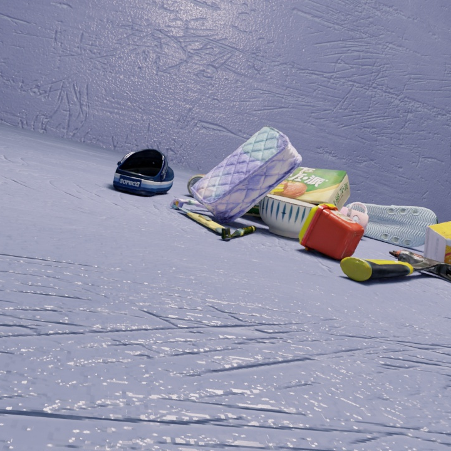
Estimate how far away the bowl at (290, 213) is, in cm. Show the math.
Edge pixels: (259, 203), (307, 215)
Actual size ≈ 9.2 cm
Size in the image = √((307 - 259)² + (215 - 203)²) = 49 px
Focal length ≈ 570 px
Depth = focal length · actual size / size in the image = 570 · 9.2 / 49 = 107.0 cm
